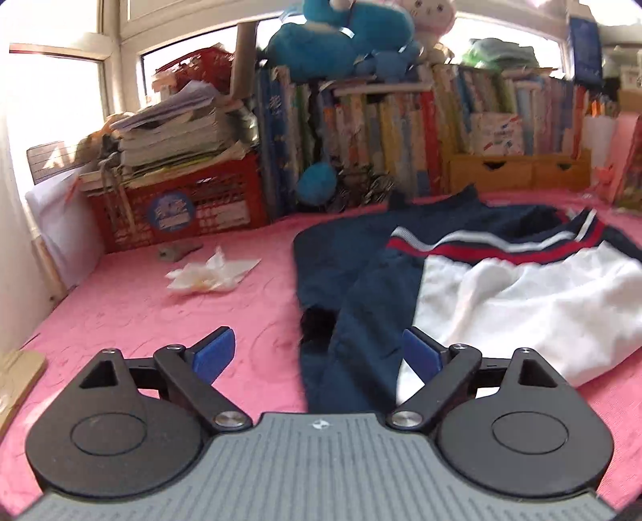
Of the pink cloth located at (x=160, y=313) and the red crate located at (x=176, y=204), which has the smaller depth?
the pink cloth

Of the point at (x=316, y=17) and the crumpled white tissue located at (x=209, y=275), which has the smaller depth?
the crumpled white tissue located at (x=209, y=275)

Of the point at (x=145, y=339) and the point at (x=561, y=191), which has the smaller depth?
the point at (x=145, y=339)

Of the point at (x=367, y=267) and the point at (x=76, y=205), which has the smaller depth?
the point at (x=367, y=267)

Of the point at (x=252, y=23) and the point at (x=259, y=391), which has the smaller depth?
the point at (x=259, y=391)

